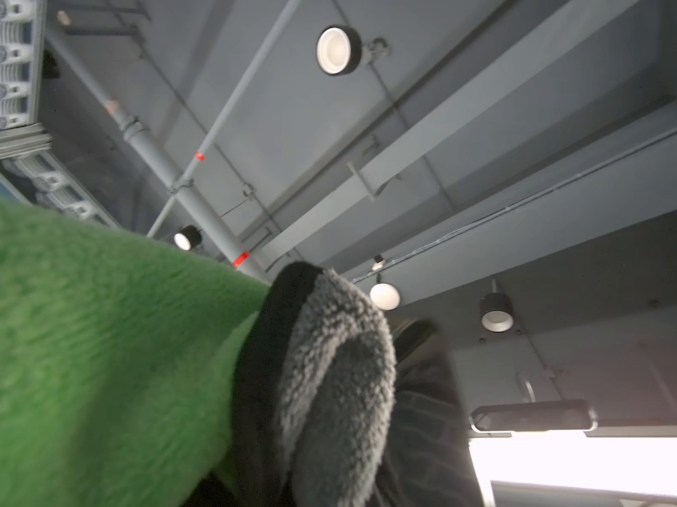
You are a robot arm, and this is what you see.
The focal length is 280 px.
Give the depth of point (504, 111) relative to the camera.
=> Estimated at 1.79 m.
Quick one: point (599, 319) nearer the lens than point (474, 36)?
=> No
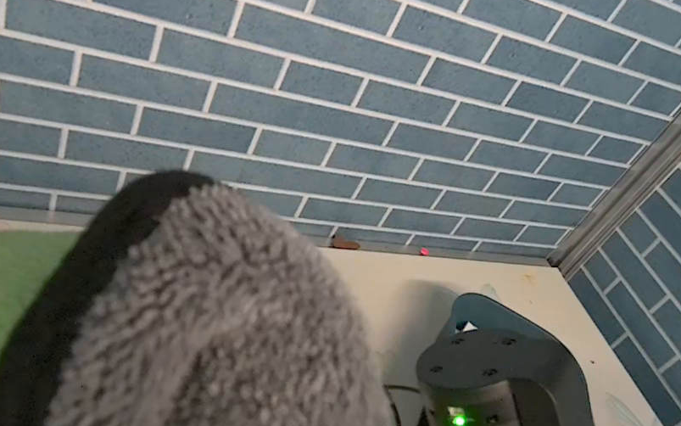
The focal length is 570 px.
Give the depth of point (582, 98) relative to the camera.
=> Estimated at 0.70 m.
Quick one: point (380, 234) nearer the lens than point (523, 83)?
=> No
